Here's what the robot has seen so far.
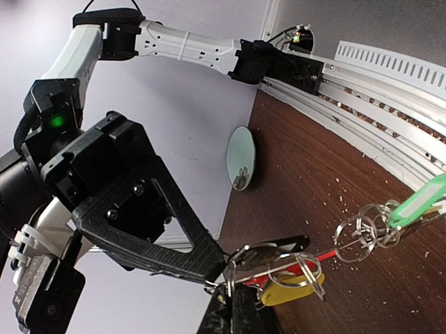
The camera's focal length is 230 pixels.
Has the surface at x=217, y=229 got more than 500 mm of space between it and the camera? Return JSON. {"result": true}
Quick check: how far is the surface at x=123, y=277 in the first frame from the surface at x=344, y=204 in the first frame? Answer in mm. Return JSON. {"result_mm": 815}
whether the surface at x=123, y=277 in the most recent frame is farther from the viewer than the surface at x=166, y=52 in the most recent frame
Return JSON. {"result": true}
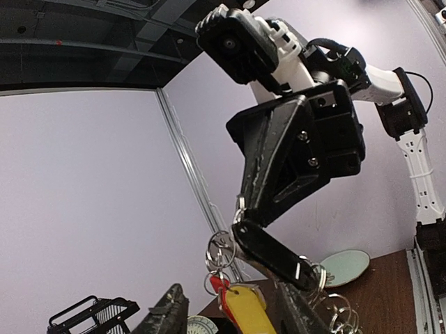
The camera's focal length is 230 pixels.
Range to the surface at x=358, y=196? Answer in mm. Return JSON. {"result_mm": 656}
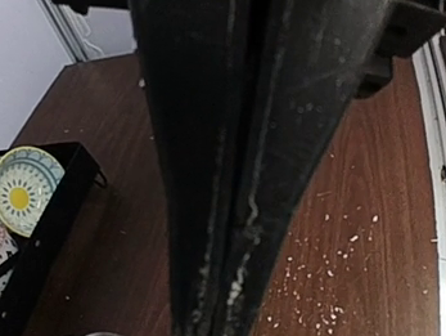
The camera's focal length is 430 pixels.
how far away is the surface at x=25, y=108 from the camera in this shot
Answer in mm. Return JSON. {"result_mm": 798}
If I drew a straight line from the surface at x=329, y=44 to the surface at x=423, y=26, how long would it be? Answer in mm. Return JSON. {"result_mm": 48}
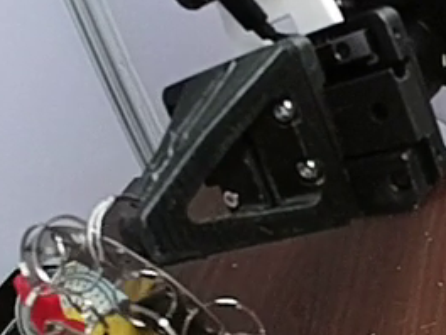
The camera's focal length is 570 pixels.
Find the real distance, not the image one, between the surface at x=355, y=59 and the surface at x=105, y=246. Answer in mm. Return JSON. {"result_mm": 102}
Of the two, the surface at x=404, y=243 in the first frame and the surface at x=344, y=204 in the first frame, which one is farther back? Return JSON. {"result": "surface at x=344, y=204 in the first frame"}
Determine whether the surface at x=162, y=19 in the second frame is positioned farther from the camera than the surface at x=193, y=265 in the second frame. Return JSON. {"result": true}
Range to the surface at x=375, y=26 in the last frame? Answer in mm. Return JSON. {"result_mm": 179}
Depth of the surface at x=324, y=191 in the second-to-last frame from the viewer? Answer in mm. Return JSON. {"result_mm": 486}
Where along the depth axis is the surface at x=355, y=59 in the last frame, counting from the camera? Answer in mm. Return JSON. {"result_mm": 187}
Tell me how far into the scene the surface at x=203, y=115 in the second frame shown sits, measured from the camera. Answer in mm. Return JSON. {"result_mm": 928}
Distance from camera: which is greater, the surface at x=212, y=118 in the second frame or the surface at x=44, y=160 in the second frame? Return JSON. {"result": "surface at x=212, y=118 in the second frame"}
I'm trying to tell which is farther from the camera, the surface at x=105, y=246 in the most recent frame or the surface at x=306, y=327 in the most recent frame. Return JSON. {"result": "surface at x=306, y=327 in the most recent frame"}
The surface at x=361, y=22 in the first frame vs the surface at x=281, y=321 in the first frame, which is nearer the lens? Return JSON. {"result": "surface at x=361, y=22 in the first frame"}
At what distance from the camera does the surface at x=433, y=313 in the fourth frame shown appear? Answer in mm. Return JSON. {"result_mm": 528}
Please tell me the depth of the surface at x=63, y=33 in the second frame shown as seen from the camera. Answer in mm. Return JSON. {"result_mm": 1835}
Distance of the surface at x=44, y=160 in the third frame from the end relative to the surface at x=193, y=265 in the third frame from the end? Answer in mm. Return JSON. {"result_mm": 652}
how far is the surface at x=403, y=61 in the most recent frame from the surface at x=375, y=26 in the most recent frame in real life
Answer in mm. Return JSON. {"result_mm": 15}
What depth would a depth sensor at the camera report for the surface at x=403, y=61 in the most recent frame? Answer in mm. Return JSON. {"result_mm": 182}
